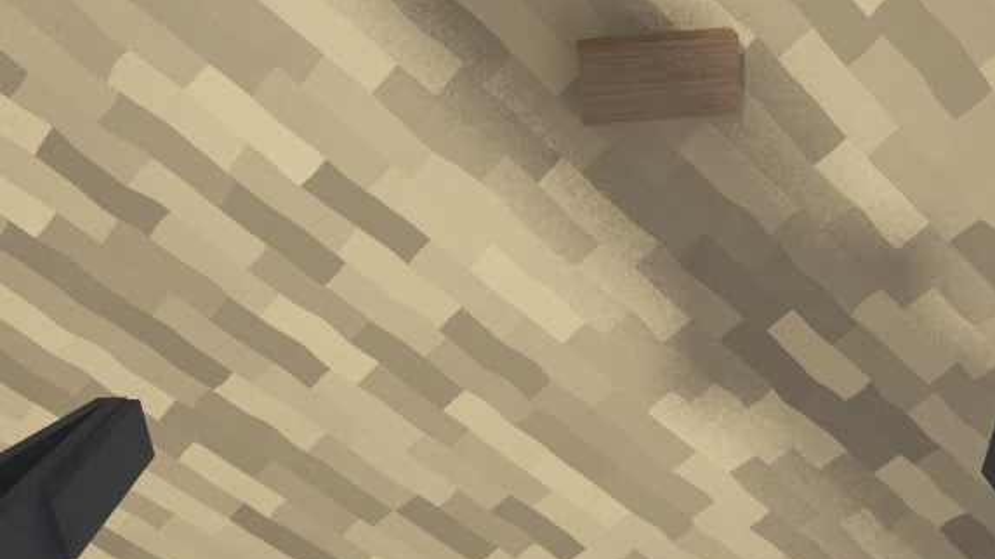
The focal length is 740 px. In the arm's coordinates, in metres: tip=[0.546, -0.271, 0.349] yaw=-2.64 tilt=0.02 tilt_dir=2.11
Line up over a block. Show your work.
Block: at (658, 75)
Where the gripper would land: (569, 27)
Error right in the picture ~ 0.037 m
Error up in the picture ~ -0.016 m
Picture right, in the arm's axes = (cos(yaw), sin(yaw)) = (cos(-2.64), sin(-2.64)) = (-0.877, -0.481)
Picture up, in the arm's axes = (-sin(yaw), cos(yaw)) = (0.481, -0.877)
Move = error right * picture right + error up * picture up = 0.037 * (-0.877, -0.481) + (-0.016) * (0.481, -0.877) = (-0.040, -0.004) m
Goal = tip + move = (0.546, -0.271) + (-0.040, -0.004) = (0.506, -0.275) m
Length of the move = sqrt((-0.040)**2 + (-0.004)**2) = 0.040 m
Lined up already (within 0.02 m)? 0.040 >= 0.02, so no
